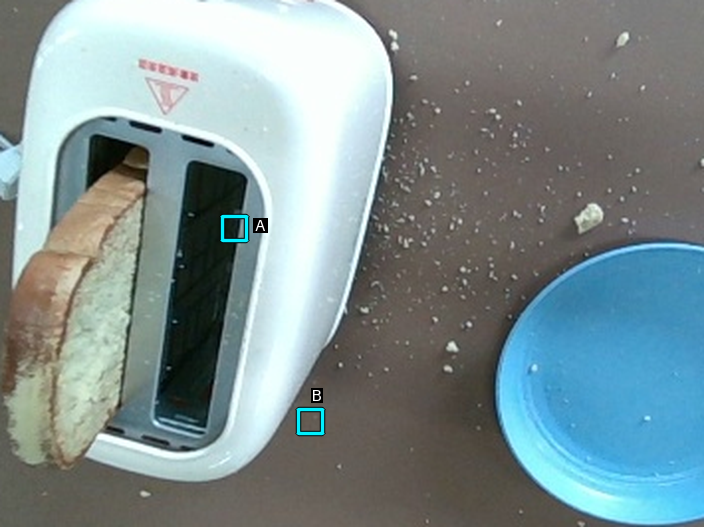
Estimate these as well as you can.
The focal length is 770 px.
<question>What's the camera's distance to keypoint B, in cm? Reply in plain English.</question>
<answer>Looking through the camera, keypoint B is about 53.5 cm away.</answer>
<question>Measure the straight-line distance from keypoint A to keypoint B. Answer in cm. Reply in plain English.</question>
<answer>The vector from keypoint A to keypoint B has a length of 19.5 cm.</answer>
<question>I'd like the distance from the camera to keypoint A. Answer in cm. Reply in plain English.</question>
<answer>The camera sees keypoint A at a depth of 38.8 cm.</answer>
